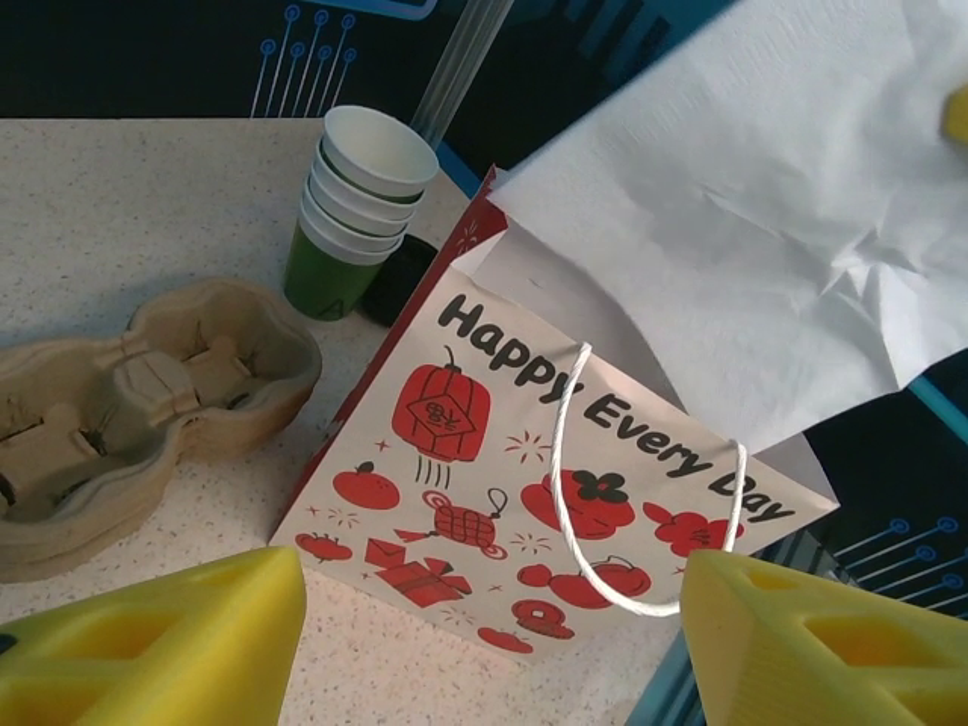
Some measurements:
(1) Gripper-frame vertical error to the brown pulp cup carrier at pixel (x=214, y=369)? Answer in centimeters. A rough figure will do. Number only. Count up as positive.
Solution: -11
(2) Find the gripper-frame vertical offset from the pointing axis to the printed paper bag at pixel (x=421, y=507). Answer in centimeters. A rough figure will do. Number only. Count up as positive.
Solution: -15
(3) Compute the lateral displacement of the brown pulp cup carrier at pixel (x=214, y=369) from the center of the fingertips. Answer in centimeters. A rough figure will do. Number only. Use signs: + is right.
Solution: -19
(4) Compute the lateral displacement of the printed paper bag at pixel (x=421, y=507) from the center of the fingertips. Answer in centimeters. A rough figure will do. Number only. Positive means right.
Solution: -4
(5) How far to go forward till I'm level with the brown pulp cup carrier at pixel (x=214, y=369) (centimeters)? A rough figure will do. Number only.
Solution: 28
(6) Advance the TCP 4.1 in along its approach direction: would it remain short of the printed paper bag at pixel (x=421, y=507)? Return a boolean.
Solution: true
